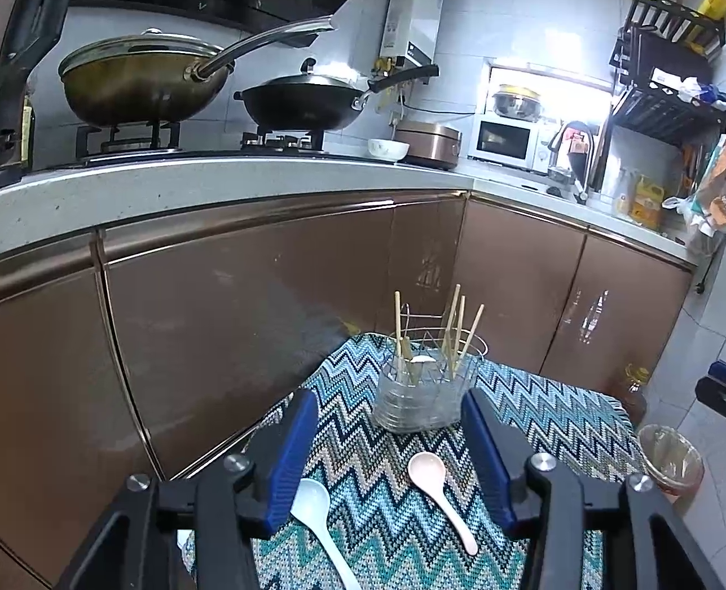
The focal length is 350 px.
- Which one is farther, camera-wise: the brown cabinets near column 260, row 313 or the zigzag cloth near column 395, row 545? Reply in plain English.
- The brown cabinets sit farther back.
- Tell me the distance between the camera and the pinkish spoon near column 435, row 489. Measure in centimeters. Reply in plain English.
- Approximately 37.0 centimetres.
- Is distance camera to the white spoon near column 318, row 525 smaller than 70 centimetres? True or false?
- True
